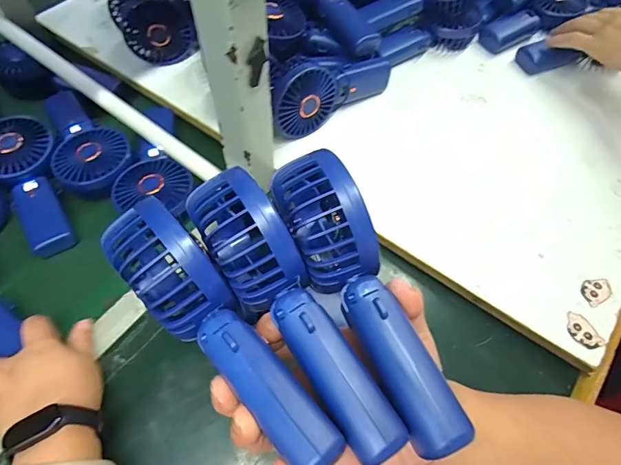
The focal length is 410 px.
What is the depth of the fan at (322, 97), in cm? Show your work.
Edges: (275, 125), (387, 60)
Actual size ≈ 16.0 cm
Size in pixels = √((387 - 275)² + (125 - 60)²) = 129 px
Distance from the camera = focal length · actual size / size in pixels = 410 · 16.0 / 129 = 50.9 cm
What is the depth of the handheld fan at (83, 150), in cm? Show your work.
Edges: (44, 101), (126, 167)
Actual size ≈ 13.2 cm
Size in pixels = √((126 - 44)² + (167 - 101)²) = 105 px
Distance from the camera = focal length · actual size / size in pixels = 410 · 13.2 / 105 = 51.5 cm
